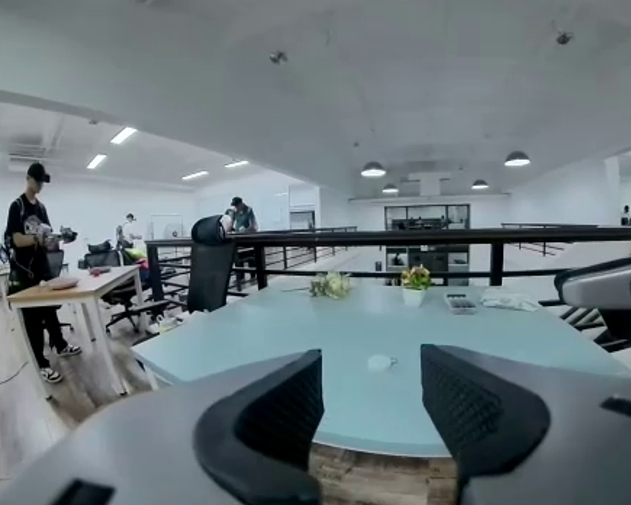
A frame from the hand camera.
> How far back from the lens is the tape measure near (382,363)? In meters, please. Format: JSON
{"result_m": 0.43}
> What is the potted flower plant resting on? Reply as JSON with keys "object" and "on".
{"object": "potted flower plant", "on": "table"}
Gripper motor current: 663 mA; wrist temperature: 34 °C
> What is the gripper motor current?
663 mA
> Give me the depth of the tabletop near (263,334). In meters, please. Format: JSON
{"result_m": 0.64}
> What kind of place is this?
An indoor office or workspace
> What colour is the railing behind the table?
Black
